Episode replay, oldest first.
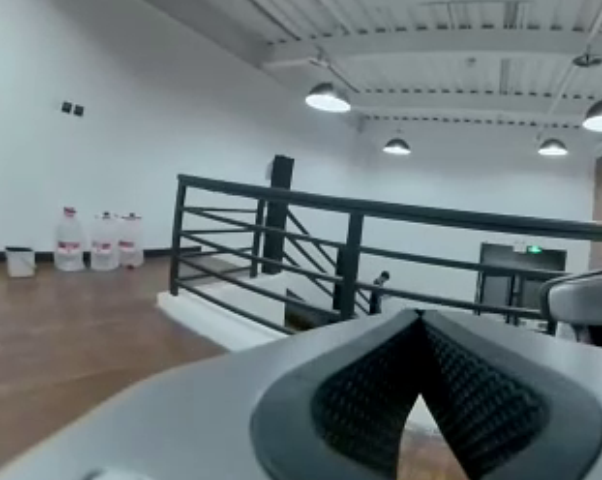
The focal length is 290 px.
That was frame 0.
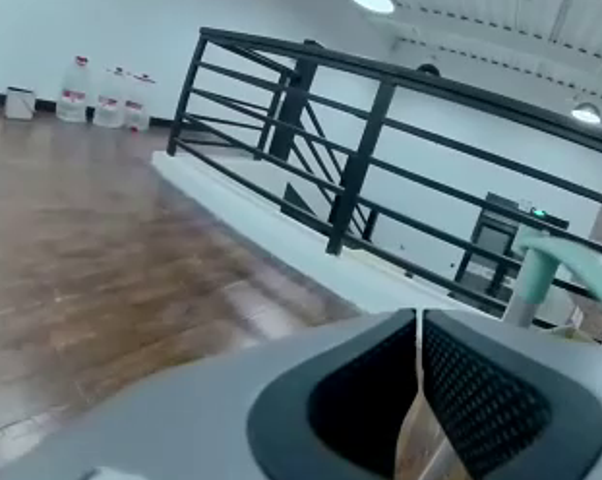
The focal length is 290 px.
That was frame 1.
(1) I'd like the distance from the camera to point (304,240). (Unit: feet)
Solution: About 4.4 feet.
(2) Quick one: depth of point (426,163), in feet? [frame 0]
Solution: About 17.1 feet.
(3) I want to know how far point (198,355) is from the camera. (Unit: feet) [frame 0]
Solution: About 5.5 feet.
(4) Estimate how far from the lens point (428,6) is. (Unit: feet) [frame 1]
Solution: About 10.4 feet.
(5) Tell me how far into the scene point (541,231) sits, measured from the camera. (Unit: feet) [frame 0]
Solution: About 2.9 feet.
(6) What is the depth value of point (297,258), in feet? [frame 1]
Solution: About 4.4 feet.
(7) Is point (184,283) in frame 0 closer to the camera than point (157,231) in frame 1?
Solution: No.
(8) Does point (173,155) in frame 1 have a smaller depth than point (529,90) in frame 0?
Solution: Yes.
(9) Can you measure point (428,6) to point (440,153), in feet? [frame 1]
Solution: About 9.0 feet.
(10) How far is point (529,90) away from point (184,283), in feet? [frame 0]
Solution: About 15.6 feet.
